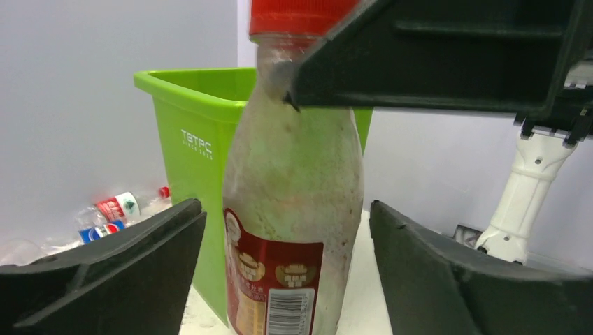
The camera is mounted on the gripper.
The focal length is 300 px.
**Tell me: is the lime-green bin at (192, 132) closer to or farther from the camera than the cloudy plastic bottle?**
farther

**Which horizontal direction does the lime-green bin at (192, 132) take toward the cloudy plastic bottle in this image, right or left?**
right

